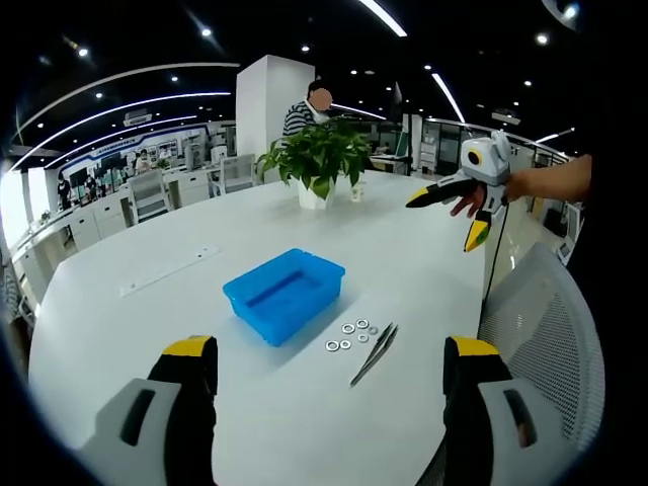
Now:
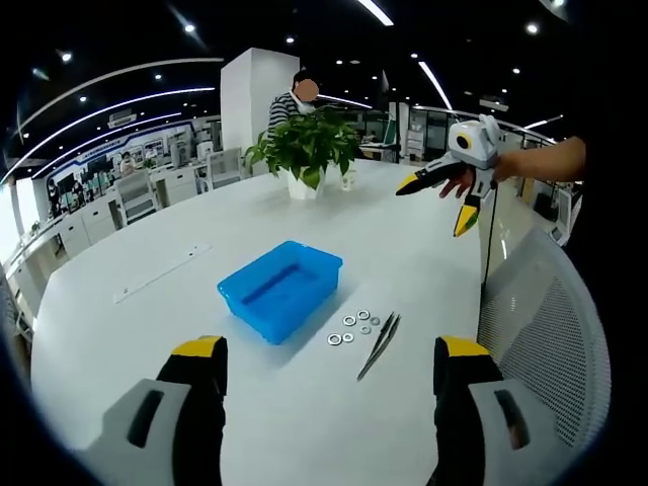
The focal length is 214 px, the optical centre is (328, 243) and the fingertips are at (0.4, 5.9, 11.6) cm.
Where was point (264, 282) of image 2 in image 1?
[269, 287]
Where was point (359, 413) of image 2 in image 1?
[352, 418]
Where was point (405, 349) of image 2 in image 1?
[402, 358]
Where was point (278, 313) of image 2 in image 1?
[280, 317]
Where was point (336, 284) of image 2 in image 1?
[338, 292]
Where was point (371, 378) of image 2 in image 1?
[366, 385]
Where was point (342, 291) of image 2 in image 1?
[344, 299]
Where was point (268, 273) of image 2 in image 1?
[273, 278]
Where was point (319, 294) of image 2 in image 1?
[321, 300]
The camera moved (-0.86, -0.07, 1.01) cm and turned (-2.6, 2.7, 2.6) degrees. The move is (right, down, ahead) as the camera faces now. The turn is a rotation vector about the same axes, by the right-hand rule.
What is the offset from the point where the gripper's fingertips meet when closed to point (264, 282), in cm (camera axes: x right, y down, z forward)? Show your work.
Same point in image 1: (269, 287)
Lens distortion: small
Without the rotation = (269, 287) rotated by (2.6, -2.7, -2.6) degrees = (260, 280)
Shift in x = 260 - 264 = -4 px, too small to triangulate
Depth ≈ 35.6 cm
Right of the camera ≈ -11.0 cm
Down from the camera ≈ 6.8 cm
From the fingertips = (right, down, depth) - fingertips = (-11.0, 6.8, 35.6) - (0.4, 5.9, 11.6) = (-11.4, 0.9, 24.0) cm
If I closed now, would that point be between the fingertips? no
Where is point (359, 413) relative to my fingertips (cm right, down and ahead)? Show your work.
Same point in image 1: (352, 418)
Lens distortion: too large to triangulate
Depth ≈ 17.2 cm
Right of the camera ≈ 3.3 cm
Down from the camera ≈ 18.0 cm
From the fingertips = (right, down, depth) - fingertips = (3.3, 18.0, 17.2) - (0.4, 5.9, 11.6) = (2.9, 12.1, 5.6) cm
If I closed now, would that point be between the fingertips? no
